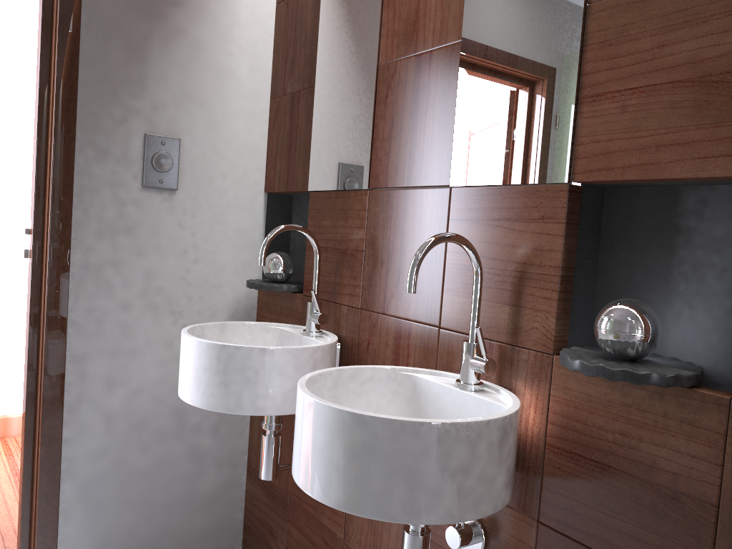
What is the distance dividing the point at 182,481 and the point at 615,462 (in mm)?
1515

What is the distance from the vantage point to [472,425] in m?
1.01

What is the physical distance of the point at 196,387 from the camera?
155 cm

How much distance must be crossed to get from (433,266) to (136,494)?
1279mm

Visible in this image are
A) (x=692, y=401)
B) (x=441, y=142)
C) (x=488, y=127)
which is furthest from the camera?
(x=441, y=142)

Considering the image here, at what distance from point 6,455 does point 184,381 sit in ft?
6.33

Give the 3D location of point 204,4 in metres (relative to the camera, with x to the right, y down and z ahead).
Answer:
(-0.51, -0.86, 2.01)

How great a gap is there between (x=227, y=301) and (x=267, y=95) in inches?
28.1

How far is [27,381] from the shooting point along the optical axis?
6.18 ft

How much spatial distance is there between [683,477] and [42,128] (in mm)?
1829

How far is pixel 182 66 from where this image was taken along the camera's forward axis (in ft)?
6.52

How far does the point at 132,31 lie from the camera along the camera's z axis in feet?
6.21

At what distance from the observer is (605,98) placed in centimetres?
110

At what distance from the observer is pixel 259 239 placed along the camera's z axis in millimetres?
2191

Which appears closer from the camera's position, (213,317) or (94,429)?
(94,429)

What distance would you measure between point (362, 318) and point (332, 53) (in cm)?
77

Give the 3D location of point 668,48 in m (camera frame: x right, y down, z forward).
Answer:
(0.48, -0.36, 1.01)

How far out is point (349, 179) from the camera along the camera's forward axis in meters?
1.74

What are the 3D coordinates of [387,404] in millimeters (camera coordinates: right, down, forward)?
(46, 284, 1388)

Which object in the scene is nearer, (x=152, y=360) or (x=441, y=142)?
(x=441, y=142)

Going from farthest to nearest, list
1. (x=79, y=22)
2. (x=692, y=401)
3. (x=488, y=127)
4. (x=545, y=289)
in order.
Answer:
(x=79, y=22)
(x=488, y=127)
(x=545, y=289)
(x=692, y=401)

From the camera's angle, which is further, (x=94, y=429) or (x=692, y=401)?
(x=94, y=429)

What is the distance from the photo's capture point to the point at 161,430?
2.06m
